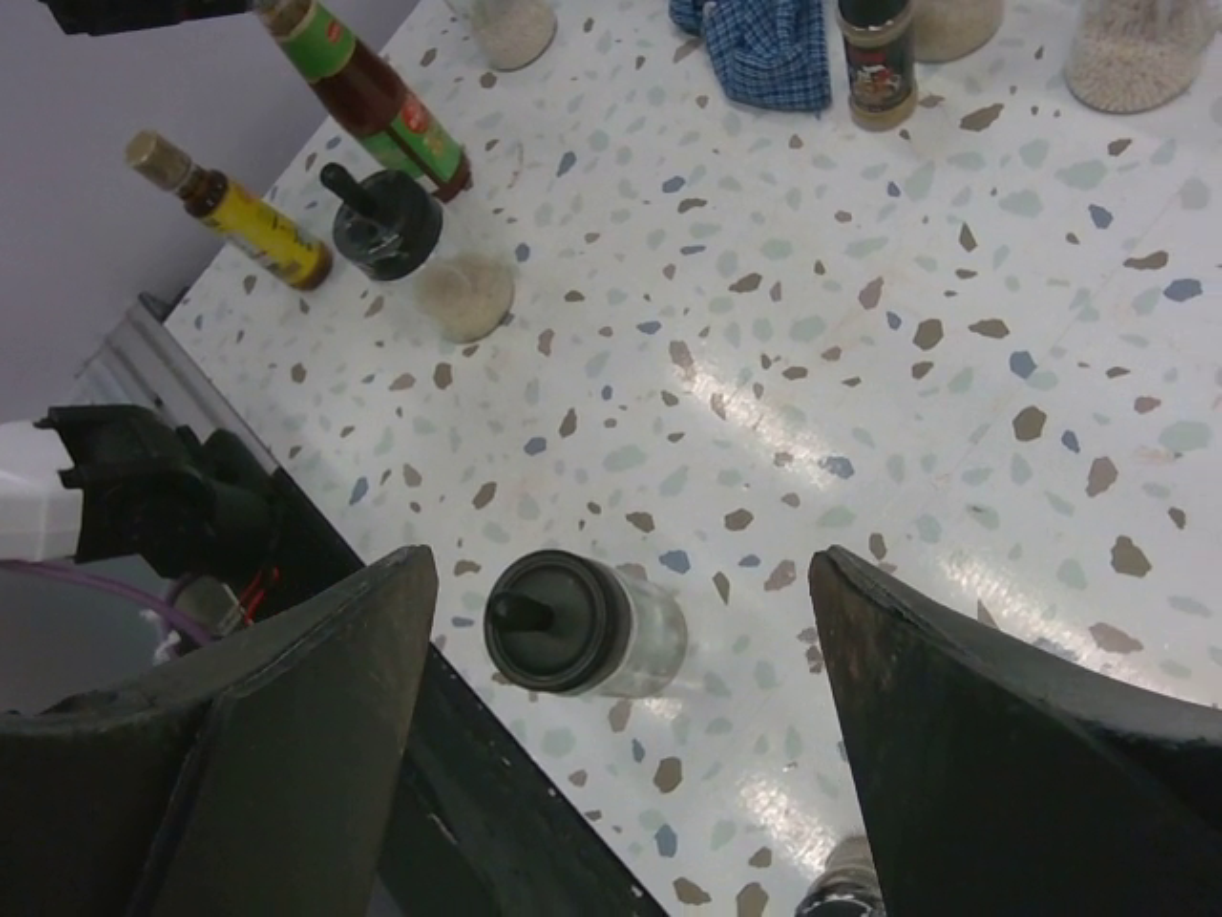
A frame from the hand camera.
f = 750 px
Edge to edge, how wide is the bottle at (218, 201)? Tell me briefly.

roughly 3.7cm

what is distance of the bottle at (218, 201) to the camera
Tell me briefly.

Close to 50.5cm.

